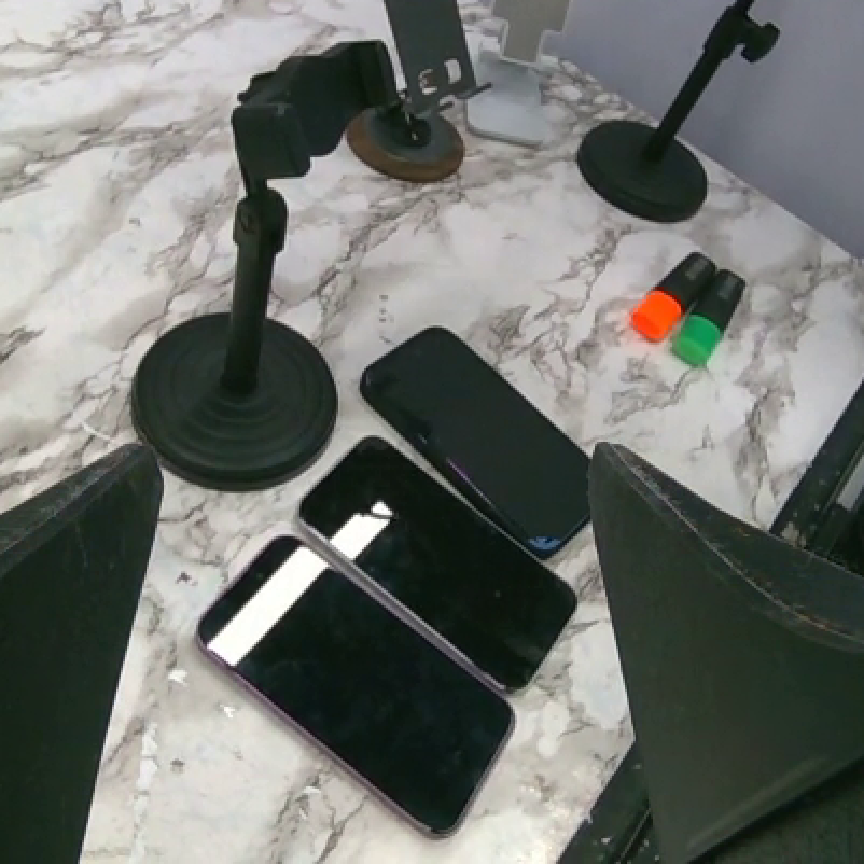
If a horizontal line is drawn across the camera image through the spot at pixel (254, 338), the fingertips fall below it.
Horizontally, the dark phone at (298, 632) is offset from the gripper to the left.
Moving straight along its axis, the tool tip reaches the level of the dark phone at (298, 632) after 0.074 meters.
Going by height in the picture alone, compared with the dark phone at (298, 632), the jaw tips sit higher.
